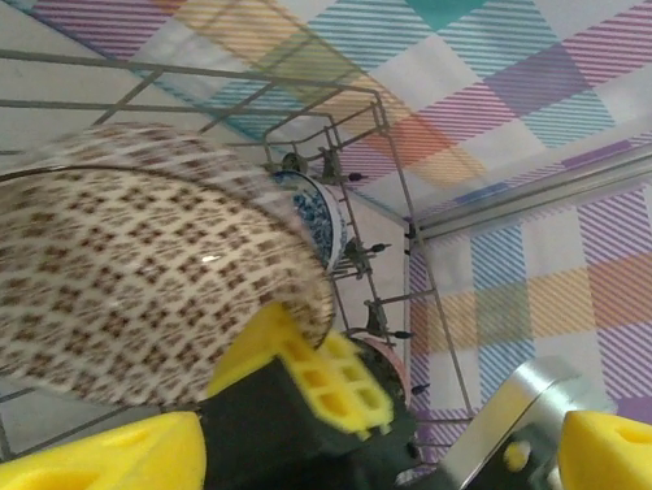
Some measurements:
fingertips past the brown-and-white flower-patterned ceramic bowl seen at (x=117, y=280) after moving the gripper 6cm forward? Answer in JSON. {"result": false}
Which is it for the blue-white bowl seen at (x=308, y=191) to reach the brown-and-white flower-patterned ceramic bowl seen at (x=117, y=280): farther from the camera, or closer to it? Answer in JSON. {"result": "closer"}
When the brown-and-white flower-patterned ceramic bowl seen at (x=117, y=280) is moved to the blue-white bowl seen at (x=308, y=191), does it go right or left in the photo? Answer in JSON. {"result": "right"}
